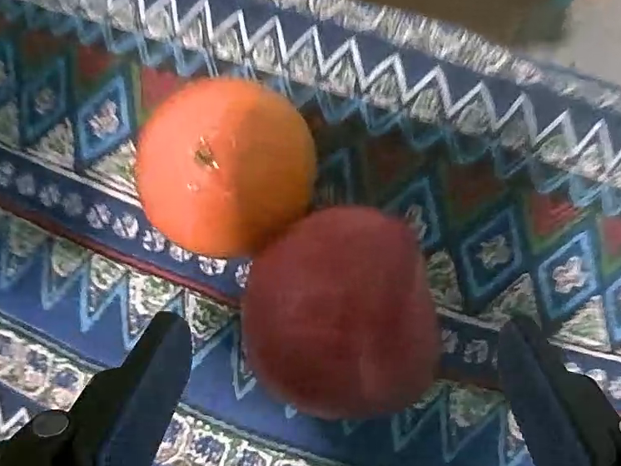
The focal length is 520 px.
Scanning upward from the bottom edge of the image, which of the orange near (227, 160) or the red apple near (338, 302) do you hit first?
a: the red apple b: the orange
a
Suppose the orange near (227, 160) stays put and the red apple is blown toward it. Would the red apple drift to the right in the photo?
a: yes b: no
b
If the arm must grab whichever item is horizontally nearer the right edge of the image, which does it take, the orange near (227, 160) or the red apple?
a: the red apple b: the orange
a
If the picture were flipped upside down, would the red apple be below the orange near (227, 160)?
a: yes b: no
b
